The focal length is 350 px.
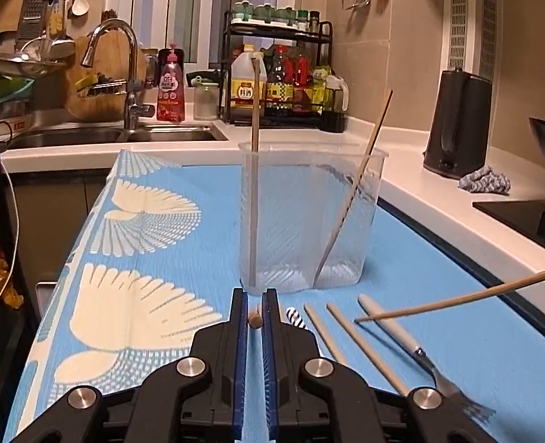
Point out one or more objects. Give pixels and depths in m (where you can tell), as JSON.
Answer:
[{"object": "striped handle", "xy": [293, 316]}, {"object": "blue cloth", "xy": [512, 352], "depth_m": 0.280}, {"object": "leaning stick", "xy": [379, 122]}, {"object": "white-handled fork", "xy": [425, 364], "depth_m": 0.271}, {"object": "upright stick", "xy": [255, 158], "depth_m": 0.308}]

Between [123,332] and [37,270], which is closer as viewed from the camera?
[123,332]

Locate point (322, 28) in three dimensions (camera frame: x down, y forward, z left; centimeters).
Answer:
(-73.8, 118.7, -20.0)

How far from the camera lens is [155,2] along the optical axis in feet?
3.740

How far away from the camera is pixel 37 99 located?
102.4cm

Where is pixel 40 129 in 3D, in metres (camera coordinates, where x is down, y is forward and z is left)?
(-0.326, 1.019, 0.826)

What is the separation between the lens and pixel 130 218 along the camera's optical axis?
0.489 meters

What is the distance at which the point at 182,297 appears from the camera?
0.343 meters

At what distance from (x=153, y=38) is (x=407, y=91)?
0.969m

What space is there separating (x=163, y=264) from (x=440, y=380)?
31.7 cm

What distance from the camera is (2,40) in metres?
0.895

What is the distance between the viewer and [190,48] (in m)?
1.260

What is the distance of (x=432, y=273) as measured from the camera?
0.423 metres

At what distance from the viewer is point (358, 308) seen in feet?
1.158

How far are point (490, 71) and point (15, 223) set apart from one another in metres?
1.394

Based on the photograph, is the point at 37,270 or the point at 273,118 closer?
the point at 37,270

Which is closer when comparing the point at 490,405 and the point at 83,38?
the point at 490,405

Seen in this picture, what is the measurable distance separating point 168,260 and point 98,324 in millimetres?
142
